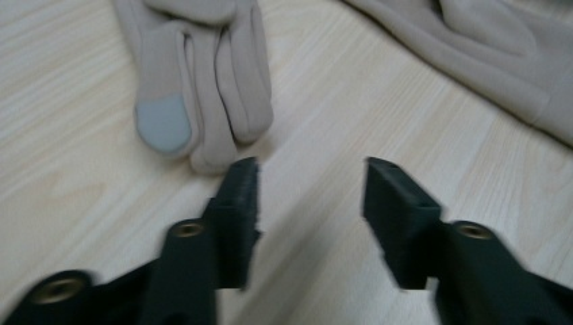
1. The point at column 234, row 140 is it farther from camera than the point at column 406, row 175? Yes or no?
Yes.
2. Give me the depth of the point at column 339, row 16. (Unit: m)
0.198m.
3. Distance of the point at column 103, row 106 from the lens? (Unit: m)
0.155m.
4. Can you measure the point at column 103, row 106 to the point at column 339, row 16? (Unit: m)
0.156m.
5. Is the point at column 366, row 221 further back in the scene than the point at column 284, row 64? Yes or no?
No.
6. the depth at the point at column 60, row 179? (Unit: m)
0.135m.
